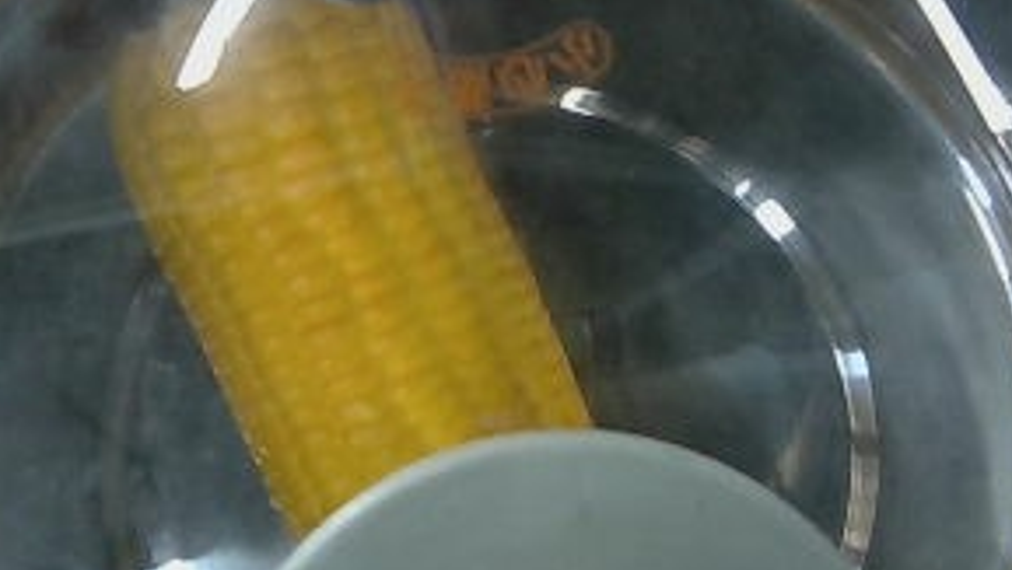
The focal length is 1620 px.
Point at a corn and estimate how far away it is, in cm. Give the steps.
Position in the image: (341, 257)
Endpoints: (183, 302), (477, 170)
Size in pixels = √((477 − 183)² + (302 − 170)²) = 322 px
Actual size ≈ 4.8 cm
Depth = focal length × actual size / size in pixels = 1620 × 4.8 / 322 = 24.1 cm
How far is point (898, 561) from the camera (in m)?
0.265
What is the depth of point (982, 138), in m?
0.239
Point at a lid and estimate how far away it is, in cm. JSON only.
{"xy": [425, 29], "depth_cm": 23.7}
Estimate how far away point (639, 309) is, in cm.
26.4
